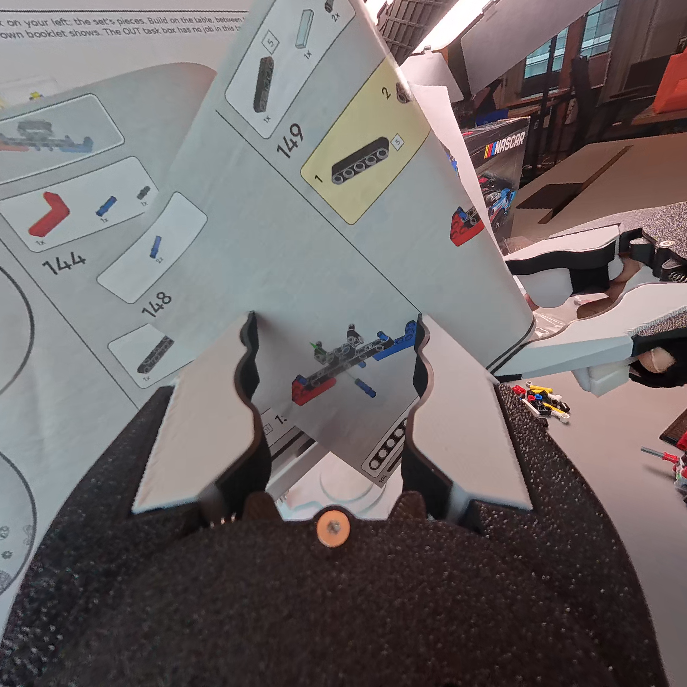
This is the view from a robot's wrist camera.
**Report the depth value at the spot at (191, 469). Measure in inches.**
2.6 in

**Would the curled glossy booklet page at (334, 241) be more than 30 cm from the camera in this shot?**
no

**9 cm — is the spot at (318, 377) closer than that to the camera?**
no

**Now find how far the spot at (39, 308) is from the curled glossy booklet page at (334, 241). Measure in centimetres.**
12.0 cm

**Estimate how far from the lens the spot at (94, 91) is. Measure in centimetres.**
11.8 cm

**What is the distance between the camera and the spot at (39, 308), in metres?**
0.110 m

